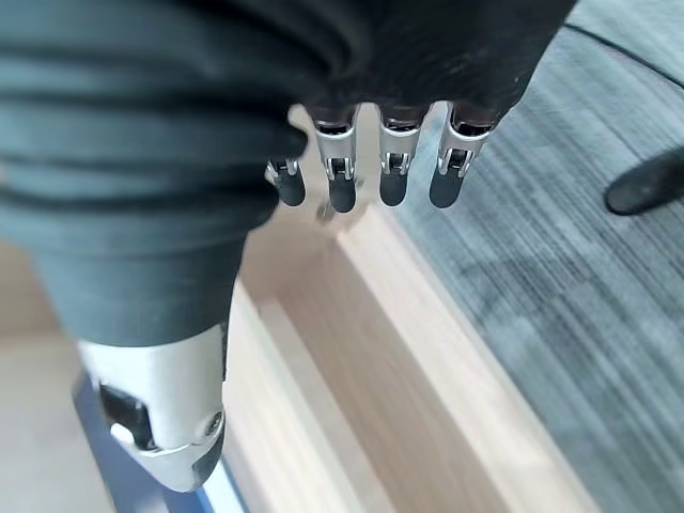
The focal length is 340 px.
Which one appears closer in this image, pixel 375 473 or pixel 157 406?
pixel 157 406

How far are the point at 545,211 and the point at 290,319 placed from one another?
1.718ft

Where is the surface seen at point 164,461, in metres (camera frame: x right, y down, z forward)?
(-0.037, 0.043, 0.077)

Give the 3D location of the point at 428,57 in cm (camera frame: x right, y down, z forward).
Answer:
(2.0, -4.1, 6.5)

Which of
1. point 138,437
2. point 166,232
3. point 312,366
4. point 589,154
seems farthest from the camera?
point 312,366

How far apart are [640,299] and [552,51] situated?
0.414m

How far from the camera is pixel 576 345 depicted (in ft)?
1.891

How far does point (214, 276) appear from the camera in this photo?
6.5 centimetres

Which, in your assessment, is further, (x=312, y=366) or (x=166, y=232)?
(x=312, y=366)

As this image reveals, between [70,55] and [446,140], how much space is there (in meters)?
0.131

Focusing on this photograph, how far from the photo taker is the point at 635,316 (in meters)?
0.529

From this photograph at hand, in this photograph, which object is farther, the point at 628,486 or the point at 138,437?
the point at 628,486

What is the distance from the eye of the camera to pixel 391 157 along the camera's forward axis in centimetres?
16.5

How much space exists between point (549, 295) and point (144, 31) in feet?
2.266

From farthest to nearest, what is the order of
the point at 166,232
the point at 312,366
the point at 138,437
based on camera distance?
1. the point at 312,366
2. the point at 138,437
3. the point at 166,232

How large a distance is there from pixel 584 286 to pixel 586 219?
11.1cm

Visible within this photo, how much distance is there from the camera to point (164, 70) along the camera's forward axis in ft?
0.140

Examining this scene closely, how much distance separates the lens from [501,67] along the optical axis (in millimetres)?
70

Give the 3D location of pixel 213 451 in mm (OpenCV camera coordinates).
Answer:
(-29, 47, 89)

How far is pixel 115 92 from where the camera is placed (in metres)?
0.043

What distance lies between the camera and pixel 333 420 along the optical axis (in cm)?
63.0

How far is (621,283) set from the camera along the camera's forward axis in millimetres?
534

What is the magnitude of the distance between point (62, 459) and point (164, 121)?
0.514 m
